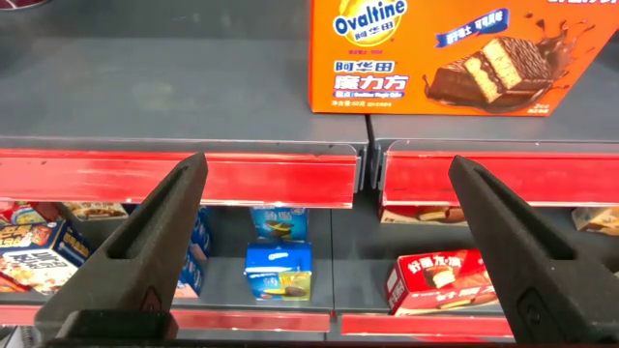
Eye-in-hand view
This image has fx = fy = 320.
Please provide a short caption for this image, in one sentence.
A gripper reaches towards grey shelves stocked with colourful packaged snacks.
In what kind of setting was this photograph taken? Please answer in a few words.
Grey store-style shelving
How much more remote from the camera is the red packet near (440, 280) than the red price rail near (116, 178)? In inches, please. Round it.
9
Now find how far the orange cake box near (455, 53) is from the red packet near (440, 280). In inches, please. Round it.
14
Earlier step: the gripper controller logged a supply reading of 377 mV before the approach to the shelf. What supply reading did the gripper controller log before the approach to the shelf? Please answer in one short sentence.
The gripper controller logged a supply reading of 377 mV.
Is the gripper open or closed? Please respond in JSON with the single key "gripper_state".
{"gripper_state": "open"}
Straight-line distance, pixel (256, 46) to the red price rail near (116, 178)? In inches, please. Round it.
7
